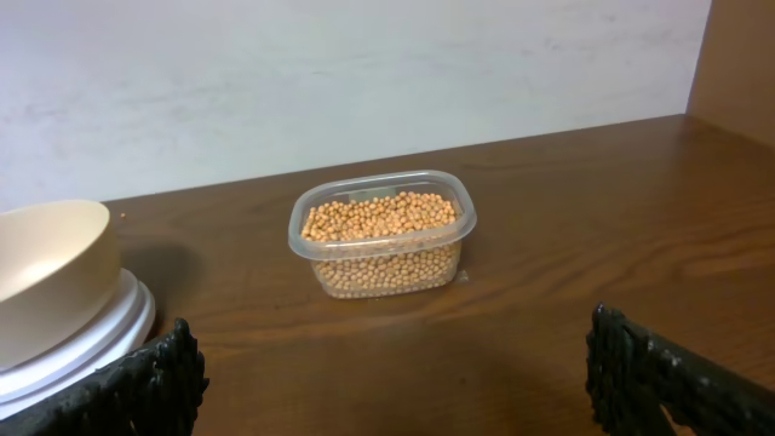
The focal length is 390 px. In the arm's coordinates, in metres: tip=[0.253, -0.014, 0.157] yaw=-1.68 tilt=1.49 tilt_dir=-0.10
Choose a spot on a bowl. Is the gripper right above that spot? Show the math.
Bowl: at (55, 235)
Going straight down, the gripper lands: below the image
Gap right in the image: about -0.318 m
Gap up in the image: about 0.242 m
Image right, in the arm's axes = (cos(yaw), sin(yaw)) = (cos(-1.68), sin(-1.68)) = (-0.109, -0.994)
Image up, in the arm's axes = (-sin(yaw), cos(yaw)) = (0.994, -0.109)
Move = gap right * image right + gap up * image up = -0.318 * (-0.109, -0.994) + 0.242 * (0.994, -0.109) = (0.275, 0.290) m
Goal = tip + move = (0.253, -0.014) + (0.275, 0.290) = (0.528, 0.276) m
Distance to move = sqrt(0.275^2 + 0.290^2) = 0.400 m
Lined up (within 0.02 m)? 0.400 >= 0.02, so no
